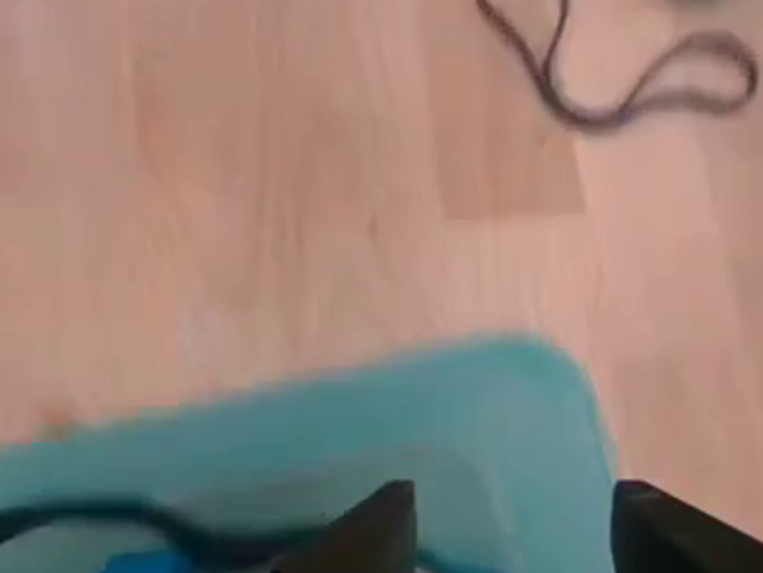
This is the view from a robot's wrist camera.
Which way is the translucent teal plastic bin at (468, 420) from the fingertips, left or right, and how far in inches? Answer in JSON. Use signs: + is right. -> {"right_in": -0.1}
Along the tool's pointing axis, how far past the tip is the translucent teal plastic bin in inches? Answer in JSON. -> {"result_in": 4.2}
